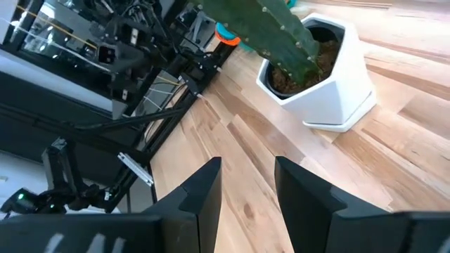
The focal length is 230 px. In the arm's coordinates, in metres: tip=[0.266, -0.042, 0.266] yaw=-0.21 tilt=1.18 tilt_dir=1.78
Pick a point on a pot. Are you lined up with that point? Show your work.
Pot: pixel (330, 70)
Going straight down, the gripper lands at: (403, 245)
Error right in the image ≈ 0.021 m (measured parallel to the ground, though from here the point appears left of the landing spot)
Error up in the image ≈ 0.184 m
Image right, in the arm's axes = (cos(yaw), sin(yaw)) = (cos(-0.21), sin(-0.21)) = (0.978, -0.208)
Image up, in the arm's axes = (-sin(yaw), cos(yaw)) = (0.208, 0.978)
Move = error right · image right + error up · image up = 0.021 · (0.978, -0.208) + 0.184 · (0.208, 0.978) = (0.059, 0.176) m
New position = tip + move = (0.266, -0.042) + (0.059, 0.176) = (0.325, 0.134) m
Distance to move = √(0.059² + 0.176²) = 0.186 m
Lined up (within 0.02 m)? 0.186 ≥ 0.02, so no
